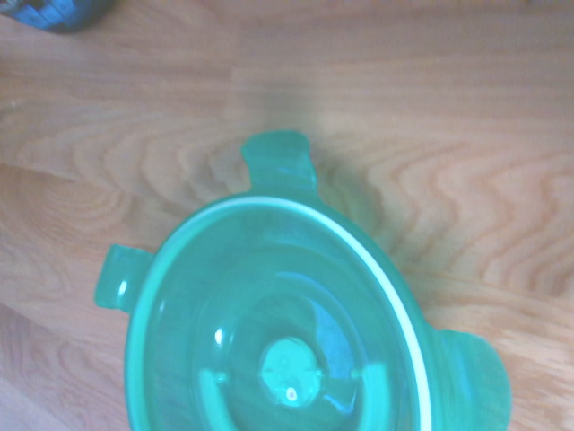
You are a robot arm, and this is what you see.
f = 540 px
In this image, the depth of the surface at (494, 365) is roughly 19.3 centimeters.
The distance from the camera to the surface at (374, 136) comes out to 23.3 centimeters.
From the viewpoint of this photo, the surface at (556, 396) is 18.5 centimeters away.
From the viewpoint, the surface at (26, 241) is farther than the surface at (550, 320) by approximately 19.7 centimeters.
